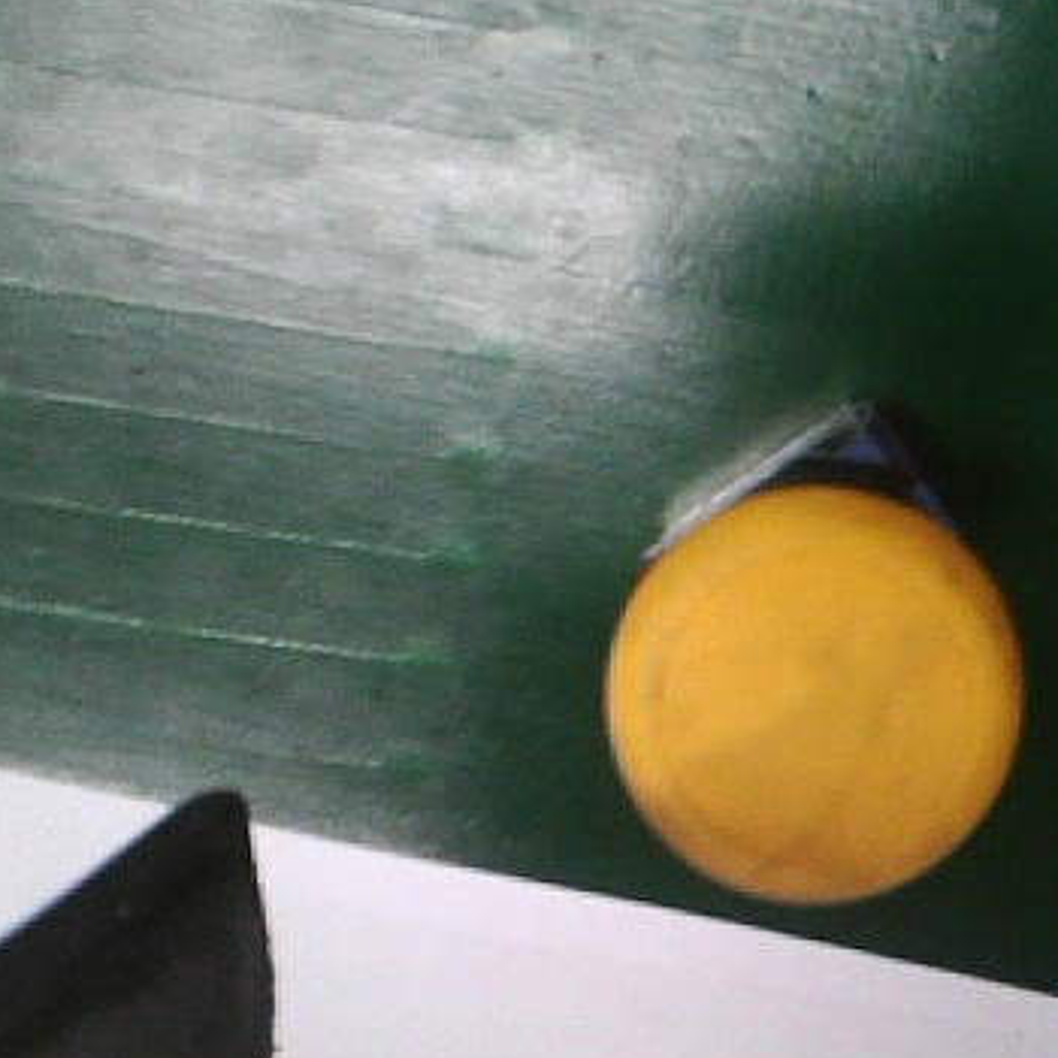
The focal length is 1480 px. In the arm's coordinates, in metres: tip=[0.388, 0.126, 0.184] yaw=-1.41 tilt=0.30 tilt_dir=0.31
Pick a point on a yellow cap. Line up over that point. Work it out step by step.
Yellow cap: at (817, 690)
Spot straight below the gripper: (793, 834)
Error right in the picture ≈ 0.002 m
Error up in the picture ≈ 0.013 m
Picture right, in the arm's axes = (cos(yaw), sin(yaw)) = (cos(-1.41), sin(-1.41)) = (0.160, -0.987)
Picture up, in the arm's axes = (-sin(yaw), cos(yaw)) = (0.987, 0.160)
Move = error right × picture right + error up × picture up = 0.002 × (0.160, -0.987) + 0.013 × (0.987, 0.160) = (0.013, 0.000) m
Goal = tip + move = (0.388, 0.126) + (0.013, 0.000) = (0.401, 0.126) m
Distance to move = √(0.013² + 0.000²) = 0.013 m
Lined up to begin with (within 0.02 m)? 0.013 < 0.02, so yes
